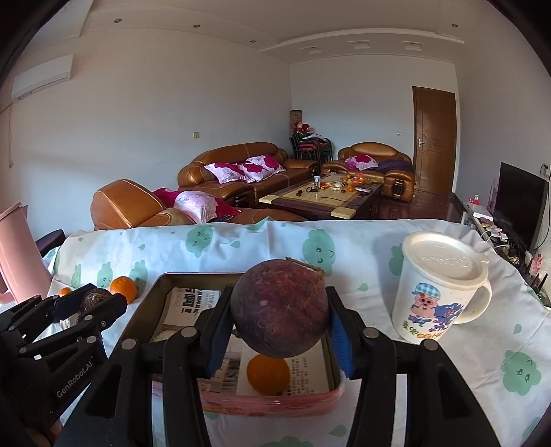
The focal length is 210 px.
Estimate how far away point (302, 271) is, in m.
0.098
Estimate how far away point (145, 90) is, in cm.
170.8
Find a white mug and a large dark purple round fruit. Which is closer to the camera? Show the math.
White mug: at (444, 287), depth ≈ 12.8 cm
Large dark purple round fruit: at (280, 306), depth ≈ 8.5 cm
Depths: 8.5 < 12.8
Answer: large dark purple round fruit
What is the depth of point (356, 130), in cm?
363.8
